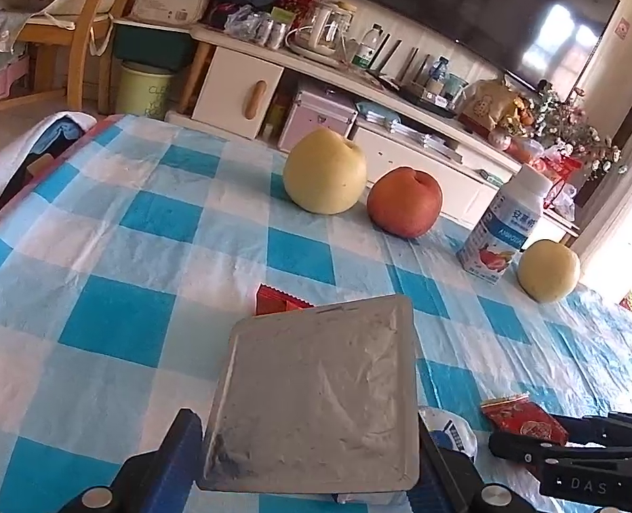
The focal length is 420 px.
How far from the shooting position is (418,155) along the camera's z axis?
4.861 feet

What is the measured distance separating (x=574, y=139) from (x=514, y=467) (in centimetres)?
188.3

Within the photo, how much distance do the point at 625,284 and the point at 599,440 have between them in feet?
6.78

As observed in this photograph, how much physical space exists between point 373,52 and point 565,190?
99.4 centimetres

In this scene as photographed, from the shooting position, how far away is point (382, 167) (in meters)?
1.50

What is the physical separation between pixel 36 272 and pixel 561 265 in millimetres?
514

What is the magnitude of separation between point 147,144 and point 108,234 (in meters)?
0.17

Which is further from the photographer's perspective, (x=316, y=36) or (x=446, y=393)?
(x=316, y=36)

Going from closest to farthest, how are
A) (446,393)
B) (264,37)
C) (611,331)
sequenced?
(446,393), (611,331), (264,37)

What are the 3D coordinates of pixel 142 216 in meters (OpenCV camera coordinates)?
(-0.127, -0.032, 0.289)

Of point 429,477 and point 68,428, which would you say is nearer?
point 429,477

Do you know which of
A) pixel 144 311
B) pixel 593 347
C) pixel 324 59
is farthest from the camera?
pixel 324 59

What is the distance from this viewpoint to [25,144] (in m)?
0.27

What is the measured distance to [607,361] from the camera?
43.1 cm

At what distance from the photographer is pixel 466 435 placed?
0.692ft

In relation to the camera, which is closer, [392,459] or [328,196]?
[392,459]

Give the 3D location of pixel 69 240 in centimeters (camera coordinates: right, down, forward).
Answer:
(-16.0, -1.5, 23.7)

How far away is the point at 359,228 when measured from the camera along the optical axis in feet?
1.35

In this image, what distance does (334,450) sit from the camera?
9.7cm

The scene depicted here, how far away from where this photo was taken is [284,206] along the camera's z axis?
38.7 cm

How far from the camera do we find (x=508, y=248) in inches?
16.56

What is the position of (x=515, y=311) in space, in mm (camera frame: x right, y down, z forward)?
(220, 55, 417)

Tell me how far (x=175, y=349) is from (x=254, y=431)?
11.5cm
